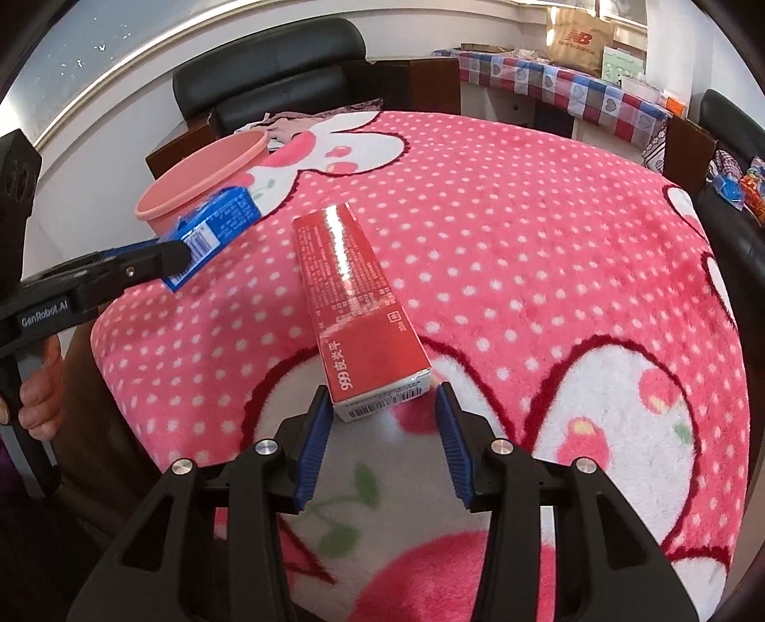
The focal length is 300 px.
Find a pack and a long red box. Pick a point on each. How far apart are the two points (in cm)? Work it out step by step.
Pack: pixel (225, 216), depth ≈ 14.5 cm
Long red box: pixel (349, 297), depth ≈ 13.4 cm
Gap across the image ≈ 9.0 cm
Depth gap = 14.5 - 13.4 = 1.1 cm
Straight-line distance = sqrt(gap across the image^2 + depth gap^2) = sqrt(9.0^2 + 1.1^2) = 9.1 cm
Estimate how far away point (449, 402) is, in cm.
10.1
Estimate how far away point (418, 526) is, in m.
0.091
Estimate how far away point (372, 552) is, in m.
0.086
